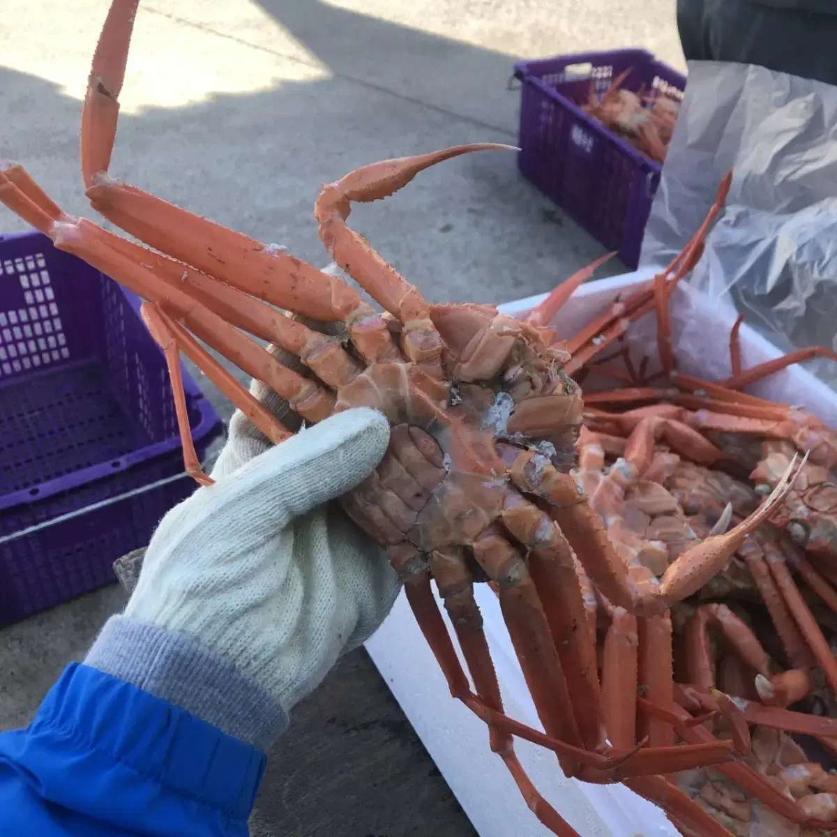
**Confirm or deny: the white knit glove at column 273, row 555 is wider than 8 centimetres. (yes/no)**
yes

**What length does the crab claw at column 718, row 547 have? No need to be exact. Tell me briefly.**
Roughly 10 centimetres.

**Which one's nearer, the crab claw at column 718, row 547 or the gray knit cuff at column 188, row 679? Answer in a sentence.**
It looks like the gray knit cuff is nearer.

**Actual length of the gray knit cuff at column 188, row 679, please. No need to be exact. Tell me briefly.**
Around 9 centimetres long.

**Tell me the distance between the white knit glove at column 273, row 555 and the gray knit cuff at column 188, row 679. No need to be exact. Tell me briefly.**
About 7 centimetres apart.

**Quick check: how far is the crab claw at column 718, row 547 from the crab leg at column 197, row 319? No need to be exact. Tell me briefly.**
Best guess: 28 centimetres.

